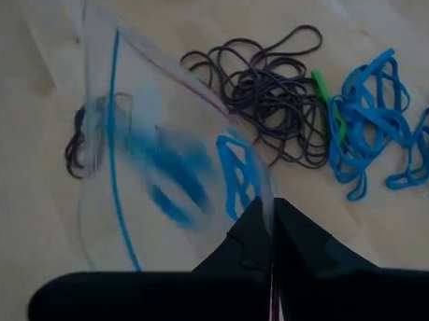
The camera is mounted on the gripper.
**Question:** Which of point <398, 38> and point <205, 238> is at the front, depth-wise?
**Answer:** Point <205, 238>.

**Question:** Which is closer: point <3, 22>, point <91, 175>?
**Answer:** Point <91, 175>.

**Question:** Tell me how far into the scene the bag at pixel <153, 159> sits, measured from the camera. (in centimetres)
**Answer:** 27.3 centimeters.

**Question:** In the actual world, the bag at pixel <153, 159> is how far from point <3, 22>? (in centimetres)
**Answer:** 23.5 centimeters.

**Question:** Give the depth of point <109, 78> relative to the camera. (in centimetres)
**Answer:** 30.7 centimeters.

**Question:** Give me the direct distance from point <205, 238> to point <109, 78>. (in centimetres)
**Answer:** 18.2 centimeters.

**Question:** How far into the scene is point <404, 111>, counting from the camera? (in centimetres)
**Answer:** 27.3 centimeters.

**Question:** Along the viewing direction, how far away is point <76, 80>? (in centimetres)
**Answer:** 31.1 centimeters.

